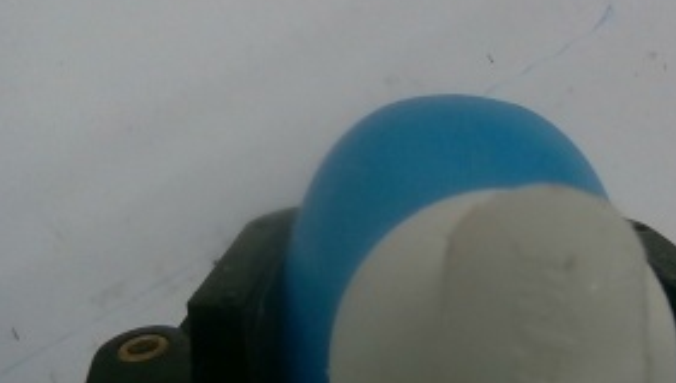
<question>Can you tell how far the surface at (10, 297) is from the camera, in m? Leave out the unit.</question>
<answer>0.245</answer>
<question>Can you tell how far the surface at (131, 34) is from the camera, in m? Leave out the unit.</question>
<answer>0.252</answer>
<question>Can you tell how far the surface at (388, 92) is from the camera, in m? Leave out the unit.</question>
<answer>0.239</answer>
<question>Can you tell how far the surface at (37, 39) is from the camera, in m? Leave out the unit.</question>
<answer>0.255</answer>
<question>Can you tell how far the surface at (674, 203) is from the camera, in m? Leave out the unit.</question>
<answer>0.225</answer>
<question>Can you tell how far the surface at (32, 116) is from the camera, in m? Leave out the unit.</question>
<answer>0.252</answer>
